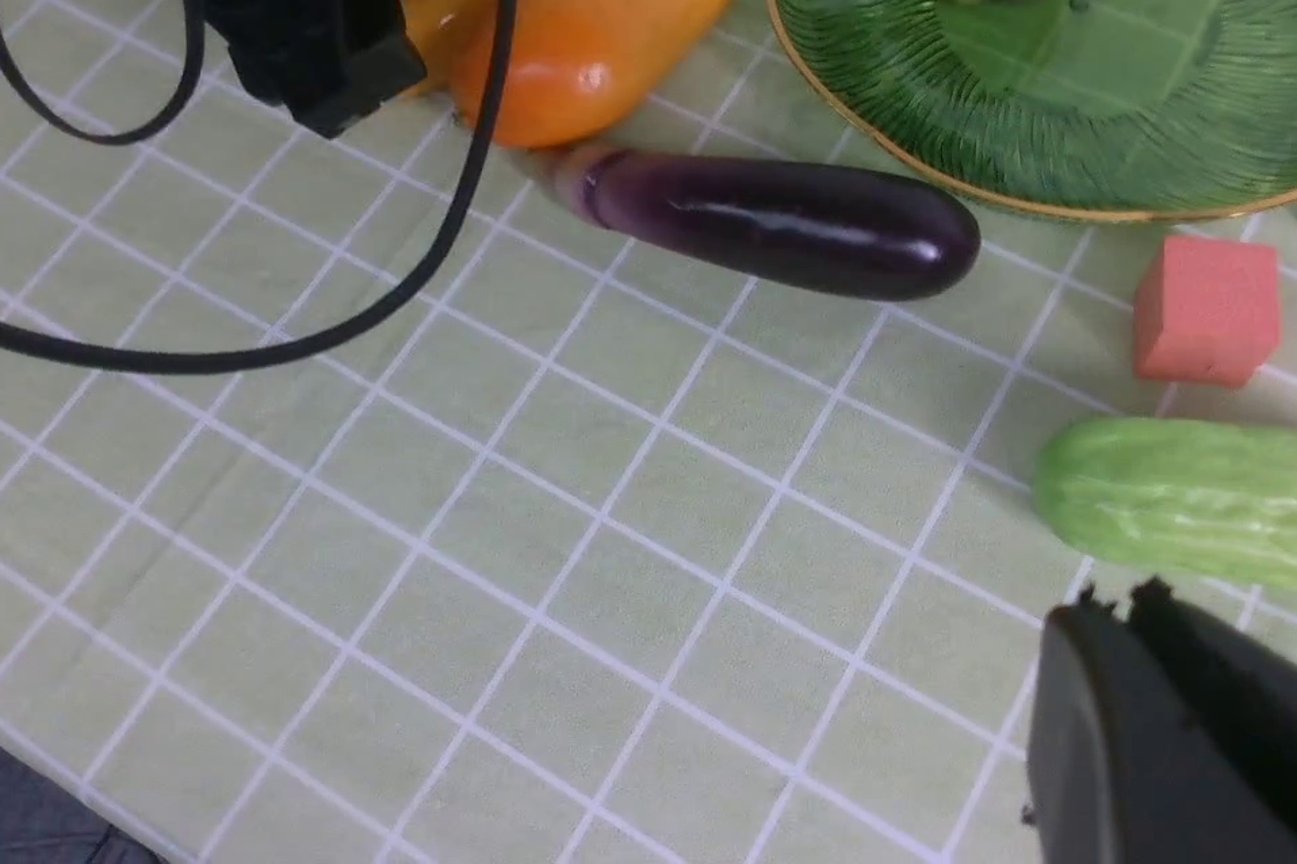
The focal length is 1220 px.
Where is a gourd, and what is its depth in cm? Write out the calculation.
Location: (1248, 503)
Edges: (1244, 584), (1263, 426)
Span in pixels = √((1263 − 1244)² + (584 − 426)²) = 159 px
True span ≈ 4.6 cm
Distance from the camera = focal length × true span / span in pixels = 1220 × 4.6 / 159 = 35.3 cm
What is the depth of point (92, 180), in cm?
49.5
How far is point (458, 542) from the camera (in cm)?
41.5
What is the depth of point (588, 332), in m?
0.446
